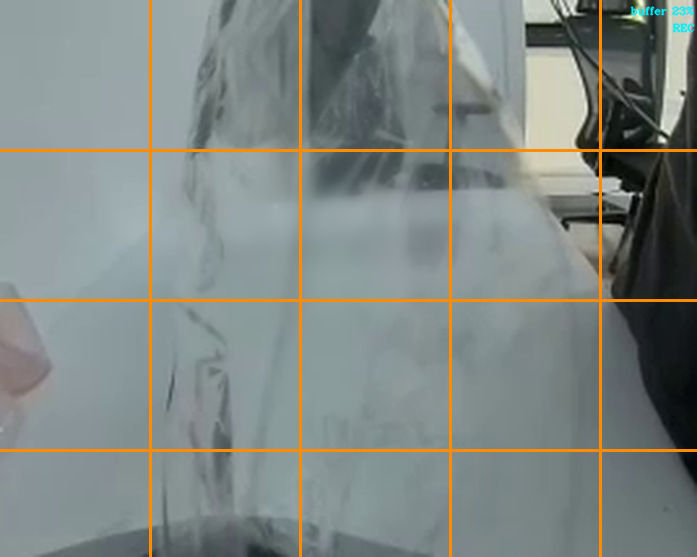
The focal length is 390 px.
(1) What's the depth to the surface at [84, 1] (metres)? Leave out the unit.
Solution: 0.426
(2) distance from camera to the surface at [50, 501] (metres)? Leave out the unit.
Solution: 0.197
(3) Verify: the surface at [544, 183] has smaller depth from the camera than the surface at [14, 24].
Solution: No
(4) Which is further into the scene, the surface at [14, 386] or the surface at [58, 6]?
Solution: surface at [58, 6]
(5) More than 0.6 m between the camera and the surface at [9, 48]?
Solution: No
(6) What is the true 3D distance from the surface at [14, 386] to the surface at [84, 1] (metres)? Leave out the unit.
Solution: 0.542
